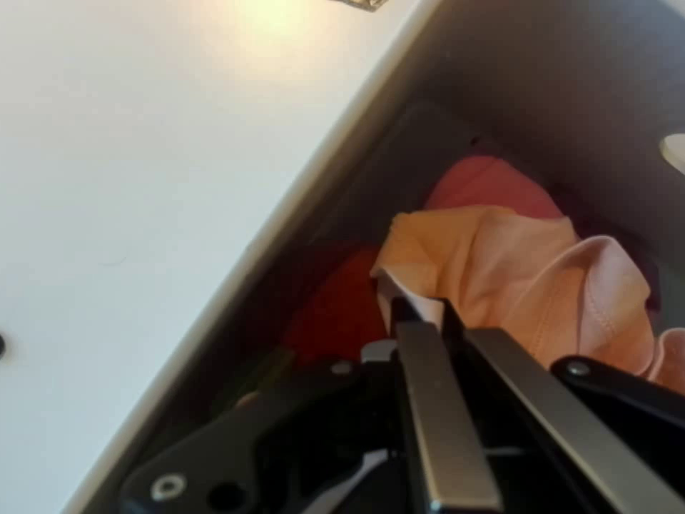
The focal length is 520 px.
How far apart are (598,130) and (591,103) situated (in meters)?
0.02

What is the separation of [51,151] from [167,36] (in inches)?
3.55

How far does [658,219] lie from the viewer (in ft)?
0.82

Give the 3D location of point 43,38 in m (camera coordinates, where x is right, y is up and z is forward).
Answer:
(-0.162, 0.118, 0.281)

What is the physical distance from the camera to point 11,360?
29.2 centimetres

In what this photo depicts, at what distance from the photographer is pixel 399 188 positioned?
29.3cm

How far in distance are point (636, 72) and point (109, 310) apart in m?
0.27

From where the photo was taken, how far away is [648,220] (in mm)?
258

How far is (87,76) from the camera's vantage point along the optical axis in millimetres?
284

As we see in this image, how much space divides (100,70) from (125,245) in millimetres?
97

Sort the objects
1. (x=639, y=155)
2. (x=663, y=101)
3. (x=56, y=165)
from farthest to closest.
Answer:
1. (x=56, y=165)
2. (x=639, y=155)
3. (x=663, y=101)

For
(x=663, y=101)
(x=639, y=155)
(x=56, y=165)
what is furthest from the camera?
(x=56, y=165)

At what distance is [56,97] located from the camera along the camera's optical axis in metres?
0.28

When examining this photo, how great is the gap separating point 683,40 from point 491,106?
0.11 metres

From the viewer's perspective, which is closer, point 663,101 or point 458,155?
point 663,101

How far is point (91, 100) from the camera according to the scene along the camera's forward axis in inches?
11.21

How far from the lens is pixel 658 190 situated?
0.746 feet

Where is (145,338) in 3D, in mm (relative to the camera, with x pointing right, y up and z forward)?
(-111, -46, 293)

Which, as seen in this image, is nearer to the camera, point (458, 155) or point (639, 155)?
point (639, 155)

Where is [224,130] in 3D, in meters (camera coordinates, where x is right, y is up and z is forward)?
(-0.066, 0.070, 0.289)

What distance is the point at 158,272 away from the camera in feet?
0.95

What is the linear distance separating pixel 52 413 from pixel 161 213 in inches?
5.15

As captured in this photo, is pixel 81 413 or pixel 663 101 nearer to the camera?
pixel 663 101
